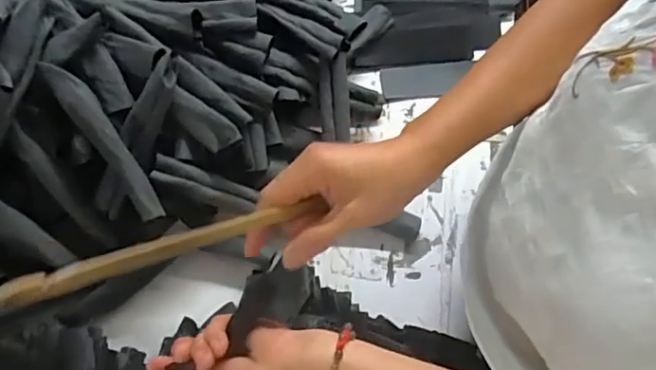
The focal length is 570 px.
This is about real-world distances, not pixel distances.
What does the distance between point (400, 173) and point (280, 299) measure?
0.915 feet

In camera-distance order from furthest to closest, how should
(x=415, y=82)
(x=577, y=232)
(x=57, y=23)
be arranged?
(x=415, y=82)
(x=57, y=23)
(x=577, y=232)

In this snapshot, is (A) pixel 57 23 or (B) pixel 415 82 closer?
(A) pixel 57 23

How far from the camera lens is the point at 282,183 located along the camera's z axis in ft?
1.325

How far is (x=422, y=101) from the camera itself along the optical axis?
749 mm

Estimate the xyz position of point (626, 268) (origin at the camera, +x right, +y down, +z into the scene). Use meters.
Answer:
(0.134, 0.037, 0.253)

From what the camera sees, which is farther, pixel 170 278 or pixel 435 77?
pixel 435 77

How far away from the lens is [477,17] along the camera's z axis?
789 millimetres

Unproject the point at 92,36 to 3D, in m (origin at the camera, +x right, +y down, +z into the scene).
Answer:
(-0.246, -0.155, 0.608)

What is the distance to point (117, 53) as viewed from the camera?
24.14 inches

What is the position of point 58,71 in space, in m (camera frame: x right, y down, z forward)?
(-0.266, -0.112, 0.575)

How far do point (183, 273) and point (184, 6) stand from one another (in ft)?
0.985

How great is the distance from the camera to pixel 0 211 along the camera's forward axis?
2.003 ft

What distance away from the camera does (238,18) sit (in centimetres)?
64.2

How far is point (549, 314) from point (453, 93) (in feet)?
0.605

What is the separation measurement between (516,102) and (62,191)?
0.476 metres

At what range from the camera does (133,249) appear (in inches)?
12.83

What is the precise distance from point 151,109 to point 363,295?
308 millimetres

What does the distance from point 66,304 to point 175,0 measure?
358 millimetres

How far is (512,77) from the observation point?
0.418 metres

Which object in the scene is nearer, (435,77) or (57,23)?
(57,23)

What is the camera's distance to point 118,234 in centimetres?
65.7

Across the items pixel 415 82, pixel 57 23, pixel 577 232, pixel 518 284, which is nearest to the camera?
pixel 577 232
